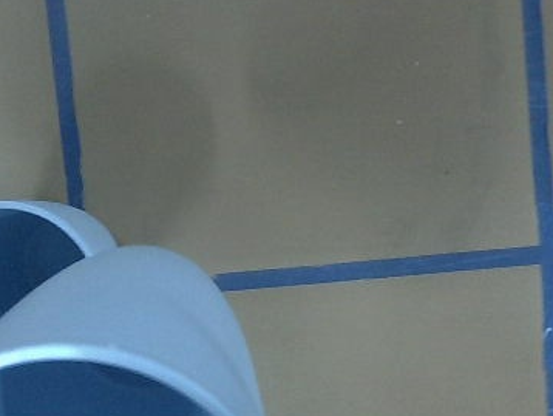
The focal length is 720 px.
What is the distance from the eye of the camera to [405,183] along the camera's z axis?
0.383m

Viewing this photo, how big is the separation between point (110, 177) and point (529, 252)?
0.734 feet

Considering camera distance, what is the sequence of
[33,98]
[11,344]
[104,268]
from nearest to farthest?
1. [11,344]
2. [104,268]
3. [33,98]

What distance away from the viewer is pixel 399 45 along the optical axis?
378mm

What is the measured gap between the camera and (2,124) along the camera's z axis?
0.371 m

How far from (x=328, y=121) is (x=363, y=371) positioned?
0.442ft

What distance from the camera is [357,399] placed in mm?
390

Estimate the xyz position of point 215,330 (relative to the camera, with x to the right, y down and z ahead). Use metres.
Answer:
(-0.017, 0.033, 0.195)

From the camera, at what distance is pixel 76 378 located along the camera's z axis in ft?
0.738

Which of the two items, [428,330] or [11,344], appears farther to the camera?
[428,330]

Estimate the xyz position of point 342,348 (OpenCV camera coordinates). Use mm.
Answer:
(35, 75, 388)

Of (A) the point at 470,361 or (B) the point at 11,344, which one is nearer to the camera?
(B) the point at 11,344

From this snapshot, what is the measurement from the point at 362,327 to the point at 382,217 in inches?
2.34

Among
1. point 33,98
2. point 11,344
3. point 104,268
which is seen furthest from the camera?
point 33,98

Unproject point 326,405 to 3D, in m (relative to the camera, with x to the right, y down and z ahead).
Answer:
(0.027, 0.107, 0.390)

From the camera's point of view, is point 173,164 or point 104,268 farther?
point 173,164

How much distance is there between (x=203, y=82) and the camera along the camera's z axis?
0.374 metres

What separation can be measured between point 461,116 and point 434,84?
0.071ft

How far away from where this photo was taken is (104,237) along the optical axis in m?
0.350

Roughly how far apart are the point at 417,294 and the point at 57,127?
21.0 cm

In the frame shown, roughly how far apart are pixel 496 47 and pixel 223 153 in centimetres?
15.0

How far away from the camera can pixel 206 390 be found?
0.433 ft

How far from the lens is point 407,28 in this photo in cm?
37.8
